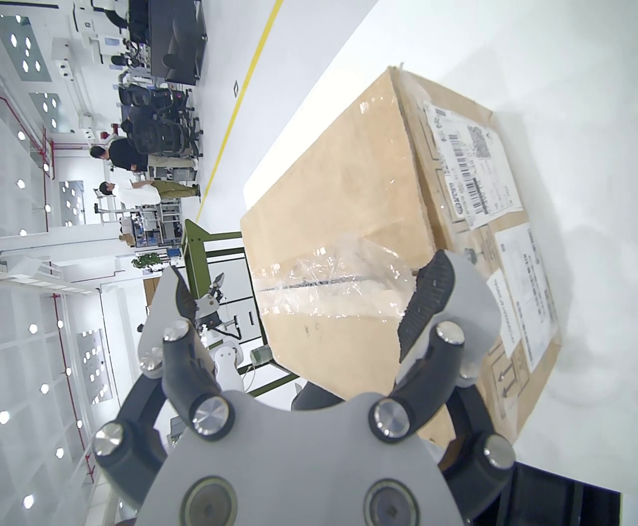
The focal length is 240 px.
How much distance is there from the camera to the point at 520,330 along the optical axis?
14.8 cm

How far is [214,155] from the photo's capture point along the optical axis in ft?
10.718

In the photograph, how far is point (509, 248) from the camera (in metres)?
0.162

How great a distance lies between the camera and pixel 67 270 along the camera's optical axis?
17.245 feet

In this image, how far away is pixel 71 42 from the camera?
12.121ft

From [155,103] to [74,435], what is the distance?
280.51 inches

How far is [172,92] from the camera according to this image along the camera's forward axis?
11.124ft

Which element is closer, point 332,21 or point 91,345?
point 332,21

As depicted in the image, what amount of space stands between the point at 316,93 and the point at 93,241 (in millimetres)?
6366

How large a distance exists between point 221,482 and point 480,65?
0.345m

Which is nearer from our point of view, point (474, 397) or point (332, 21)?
point (474, 397)

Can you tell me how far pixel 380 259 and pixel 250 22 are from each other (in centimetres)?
275.1

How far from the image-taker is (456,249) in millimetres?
124

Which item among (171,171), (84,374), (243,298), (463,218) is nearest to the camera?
(463,218)

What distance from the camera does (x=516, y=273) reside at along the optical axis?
16.1cm

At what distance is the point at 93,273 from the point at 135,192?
11.024 feet

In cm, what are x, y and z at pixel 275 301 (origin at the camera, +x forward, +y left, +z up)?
(32.2, 4.7, -6.6)

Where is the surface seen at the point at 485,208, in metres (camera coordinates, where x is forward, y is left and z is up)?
(0.152, -0.119, 0.030)

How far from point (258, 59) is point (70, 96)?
5.712 metres

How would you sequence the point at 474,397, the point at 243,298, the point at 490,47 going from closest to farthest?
1. the point at 474,397
2. the point at 490,47
3. the point at 243,298

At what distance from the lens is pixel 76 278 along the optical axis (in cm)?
531.7

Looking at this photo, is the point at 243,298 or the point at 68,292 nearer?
the point at 243,298

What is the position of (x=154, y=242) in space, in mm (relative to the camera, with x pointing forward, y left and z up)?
(5260, 3486, 222)
